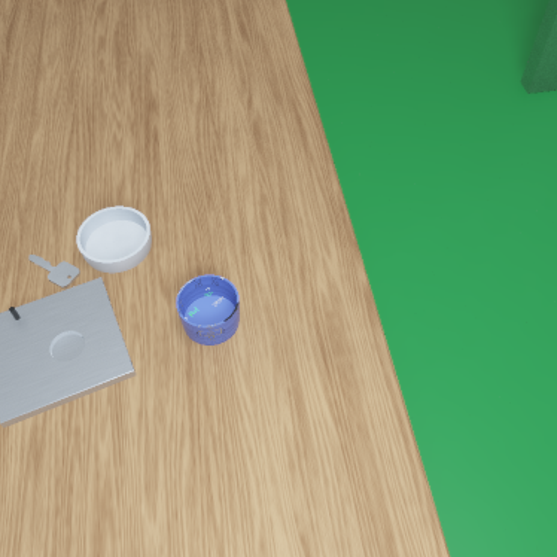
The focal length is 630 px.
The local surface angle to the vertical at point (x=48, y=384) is 90 degrees.
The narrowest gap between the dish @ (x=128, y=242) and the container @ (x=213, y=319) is 2.5 inches.
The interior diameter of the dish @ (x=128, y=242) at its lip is 2.3 inches.
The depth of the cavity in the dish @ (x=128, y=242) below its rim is 0.6 inches.
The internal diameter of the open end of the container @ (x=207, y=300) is 1.8 inches.
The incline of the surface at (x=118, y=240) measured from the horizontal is 0 degrees.
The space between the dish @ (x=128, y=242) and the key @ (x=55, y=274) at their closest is 0.4 inches.
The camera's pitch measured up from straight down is 36 degrees.
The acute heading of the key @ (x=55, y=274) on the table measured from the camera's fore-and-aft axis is 58 degrees.
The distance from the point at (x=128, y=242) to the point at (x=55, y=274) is 2.7 inches.
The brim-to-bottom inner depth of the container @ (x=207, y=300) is 1.0 inches.
